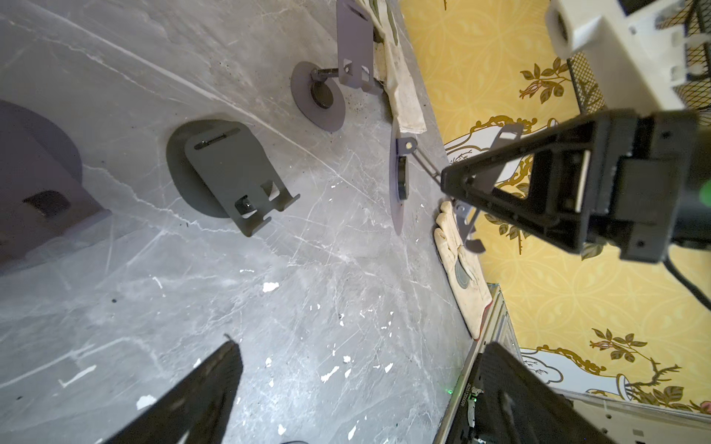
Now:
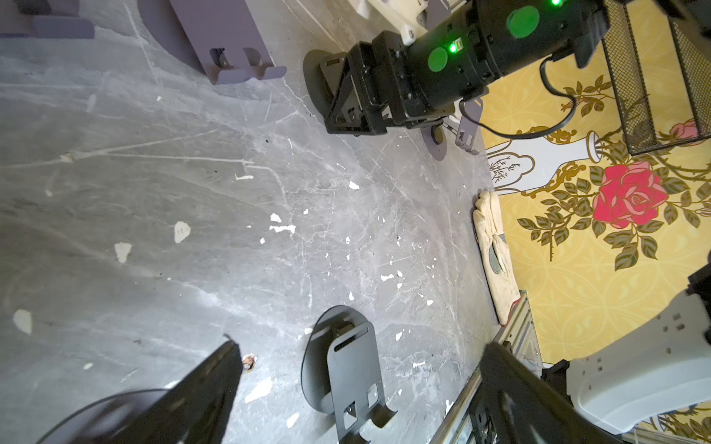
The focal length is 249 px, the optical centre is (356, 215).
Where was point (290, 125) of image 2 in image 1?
[153, 256]
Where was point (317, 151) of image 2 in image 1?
[206, 270]
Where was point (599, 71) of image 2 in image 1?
[556, 52]
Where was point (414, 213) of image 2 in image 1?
[360, 273]
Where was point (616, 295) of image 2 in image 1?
[584, 283]
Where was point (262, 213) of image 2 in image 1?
[120, 409]
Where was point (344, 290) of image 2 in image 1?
[271, 427]
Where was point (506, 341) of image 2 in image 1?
[479, 354]
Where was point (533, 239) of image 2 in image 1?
[502, 233]
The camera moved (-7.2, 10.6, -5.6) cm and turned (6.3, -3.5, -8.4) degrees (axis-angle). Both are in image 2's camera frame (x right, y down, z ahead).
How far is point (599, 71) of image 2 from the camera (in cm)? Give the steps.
Same point in image 1: (556, 52)
Lens distortion: small, but non-square pixels can throw off triangulation
Depth ≈ 51.9 cm
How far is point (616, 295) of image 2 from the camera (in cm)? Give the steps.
Same point in image 1: (584, 283)
Lens distortion: small
Corrected for the turn = (584, 283) rotated by (-6.3, 3.5, 8.4) degrees = (609, 357)
Disparity in y = 357 - 295 = 62 px
Pixels from centre = 357 - 215 = 142 px
Depth = (focal length × move down - pixels from centre × move ahead) / disparity = (249 × 10.6 - 142 × (-5.6)) / 62 = (2639.4 - (-795.2)) / 62 = 3434.6 / 62 = 55.4 cm
